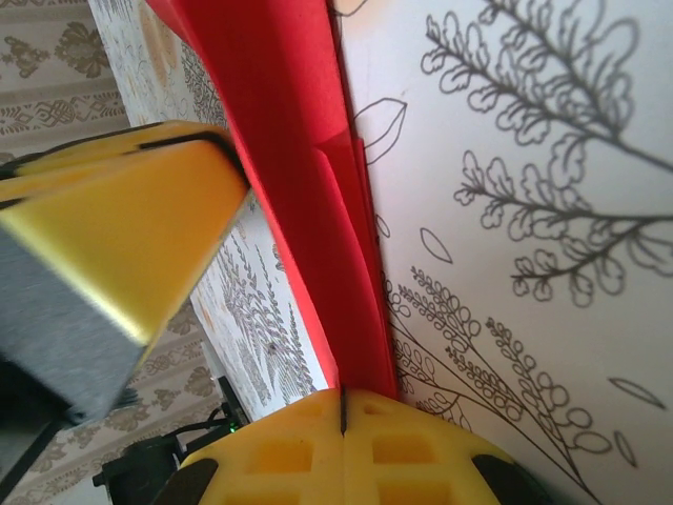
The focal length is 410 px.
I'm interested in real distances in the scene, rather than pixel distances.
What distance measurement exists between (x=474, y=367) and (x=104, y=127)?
2.167ft

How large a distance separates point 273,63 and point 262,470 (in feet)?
0.218

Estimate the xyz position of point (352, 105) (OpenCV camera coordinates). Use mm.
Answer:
(2, -24, 67)

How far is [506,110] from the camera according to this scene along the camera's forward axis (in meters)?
0.043

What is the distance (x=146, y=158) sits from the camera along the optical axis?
0.080m

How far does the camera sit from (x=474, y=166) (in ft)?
0.161

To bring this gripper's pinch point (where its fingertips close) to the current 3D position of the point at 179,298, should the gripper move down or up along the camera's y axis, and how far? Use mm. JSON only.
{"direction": "up", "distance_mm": 26}

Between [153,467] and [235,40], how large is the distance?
17.62 inches

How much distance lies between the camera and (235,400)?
1.594 feet

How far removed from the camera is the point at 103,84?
0.568 metres

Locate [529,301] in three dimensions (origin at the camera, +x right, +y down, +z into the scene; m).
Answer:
(0.023, 0.006, 0.049)

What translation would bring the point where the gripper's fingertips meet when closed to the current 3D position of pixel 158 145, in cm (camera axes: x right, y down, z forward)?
(-4.3, -6.0, 0.0)

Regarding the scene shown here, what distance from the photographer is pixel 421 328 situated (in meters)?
0.072

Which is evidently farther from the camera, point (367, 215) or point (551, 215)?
point (367, 215)

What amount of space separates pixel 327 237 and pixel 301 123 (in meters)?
0.020

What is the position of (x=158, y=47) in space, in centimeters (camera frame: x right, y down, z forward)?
(-8.7, -9.8, 19.5)

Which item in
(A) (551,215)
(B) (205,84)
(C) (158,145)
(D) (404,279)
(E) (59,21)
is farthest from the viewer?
(E) (59,21)

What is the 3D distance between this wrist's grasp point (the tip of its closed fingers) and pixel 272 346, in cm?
10.2

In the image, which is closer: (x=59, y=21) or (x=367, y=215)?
(x=367, y=215)

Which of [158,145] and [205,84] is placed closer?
[158,145]

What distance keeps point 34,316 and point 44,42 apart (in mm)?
617

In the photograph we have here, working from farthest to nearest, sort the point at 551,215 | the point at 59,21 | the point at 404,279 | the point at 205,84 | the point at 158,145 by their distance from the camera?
the point at 59,21
the point at 205,84
the point at 158,145
the point at 404,279
the point at 551,215

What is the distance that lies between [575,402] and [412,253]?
0.030 metres

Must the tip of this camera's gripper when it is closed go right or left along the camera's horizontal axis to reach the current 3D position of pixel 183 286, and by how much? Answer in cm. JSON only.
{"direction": "left", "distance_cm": 3.3}

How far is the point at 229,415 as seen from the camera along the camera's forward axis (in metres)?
0.492

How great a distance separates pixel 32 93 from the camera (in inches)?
21.00

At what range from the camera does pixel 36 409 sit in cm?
10.7
